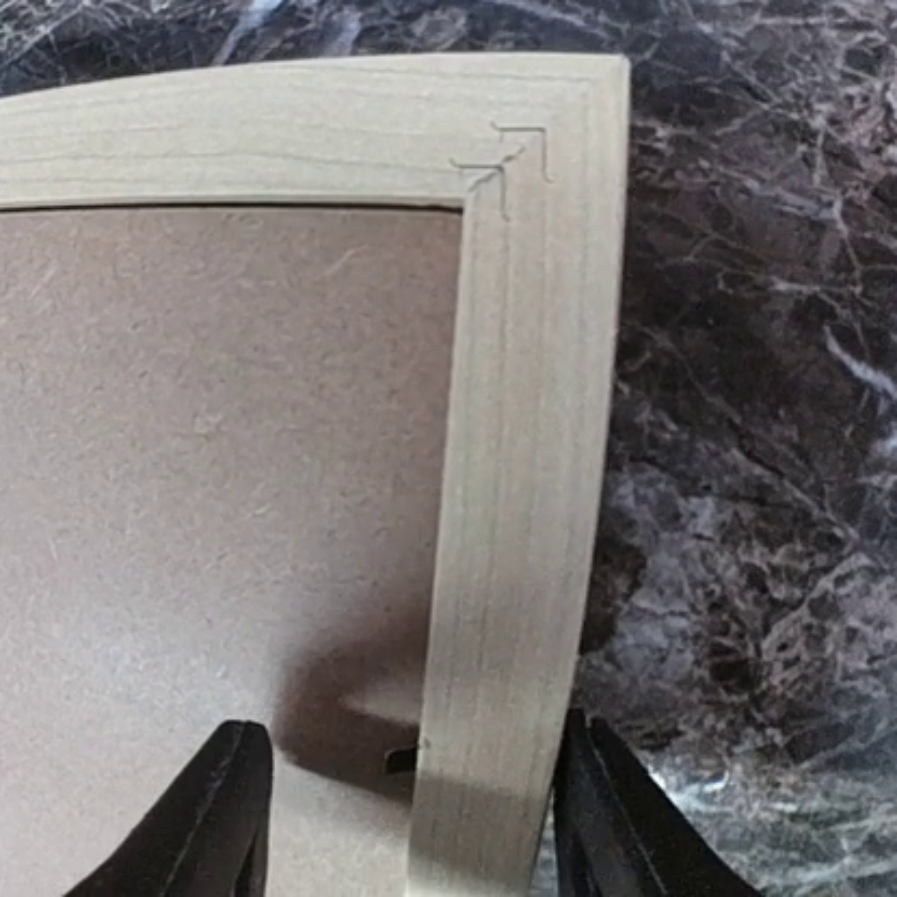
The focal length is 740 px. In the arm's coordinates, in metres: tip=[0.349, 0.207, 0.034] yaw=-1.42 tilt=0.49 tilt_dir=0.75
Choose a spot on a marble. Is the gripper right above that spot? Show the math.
Marble: at (852, 625)
Going straight down, the gripper lands at: (410, 754)
Offset right in the image: about 0.064 m
Offset up in the image: about 0.015 m
Image right, in the arm's axes = (cos(yaw), sin(yaw)) = (cos(-1.42), sin(-1.42)) = (0.150, -0.989)
Image up, in the arm's axes = (-sin(yaw), cos(yaw)) = (0.989, 0.150)
Move = offset right * image right + offset up * image up = 0.064 * (0.150, -0.989) + 0.015 * (0.989, 0.150) = (0.024, -0.061) m
Target = tip + move = (0.349, 0.207) + (0.024, -0.061) = (0.373, 0.146) m
Length of the move = sqrt(0.024^2 + (-0.061)^2) = 0.066 m
Lined up (within 0.02 m)? 0.066 >= 0.02, so no
